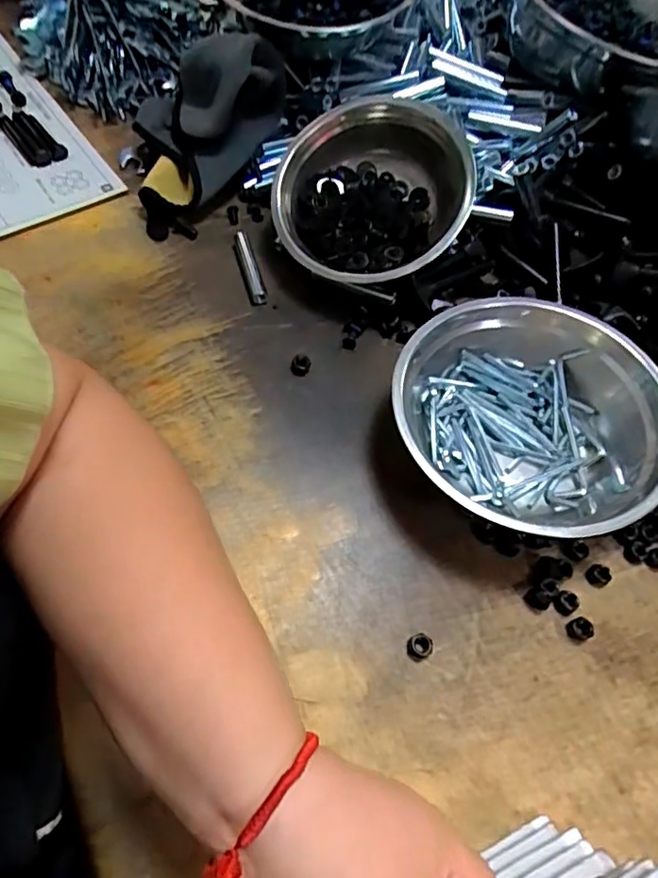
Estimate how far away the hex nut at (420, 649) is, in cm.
41.8
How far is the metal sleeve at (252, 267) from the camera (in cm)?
58.4
